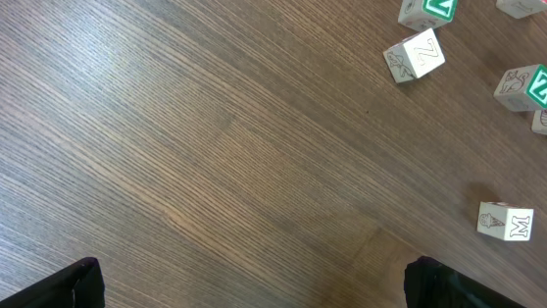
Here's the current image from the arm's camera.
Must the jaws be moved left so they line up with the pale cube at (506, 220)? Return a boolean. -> False
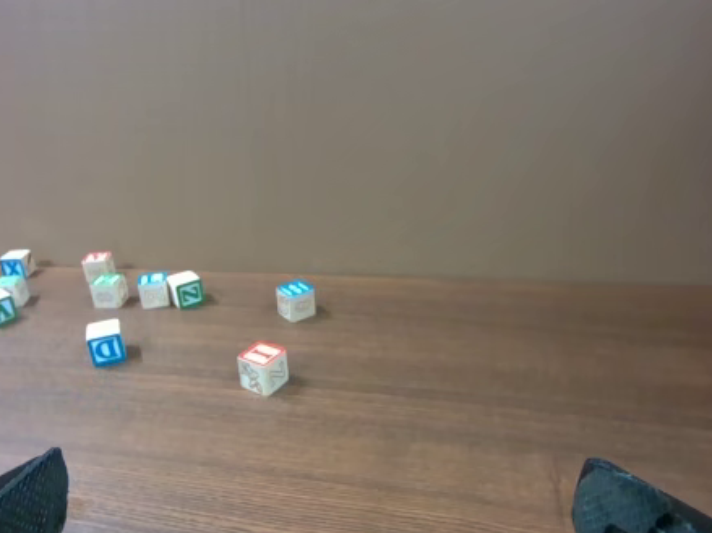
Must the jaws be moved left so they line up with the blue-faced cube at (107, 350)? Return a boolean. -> True
